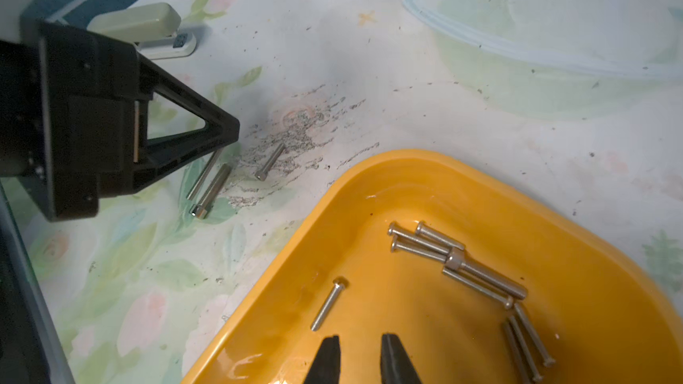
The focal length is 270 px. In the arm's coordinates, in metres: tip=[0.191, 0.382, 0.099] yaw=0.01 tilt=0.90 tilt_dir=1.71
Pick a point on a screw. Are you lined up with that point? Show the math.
Screw: at (340, 282)
Spot straight below the gripper: (375, 337)
Gap right in the picture ≈ -0.024 m
Gap up in the picture ≈ 0.031 m
Picture right, in the arm's axes = (cos(yaw), sin(yaw)) = (cos(0.01), sin(0.01)) = (1.000, 0.010)
Picture up, in the arm's axes = (-sin(yaw), cos(yaw)) = (-0.010, 1.000)
Move = gap right × picture right + gap up × picture up = -0.024 × (1.000, 0.010) + 0.031 × (-0.010, 1.000) = (-0.024, 0.031) m
New position = tip + move = (0.191, 0.382) + (-0.024, 0.031) = (0.167, 0.413) m
Distance to move = √((-0.024)² + 0.031²) = 0.039 m
Lined up (within 0.02 m)? 0.039 ≥ 0.02, so no
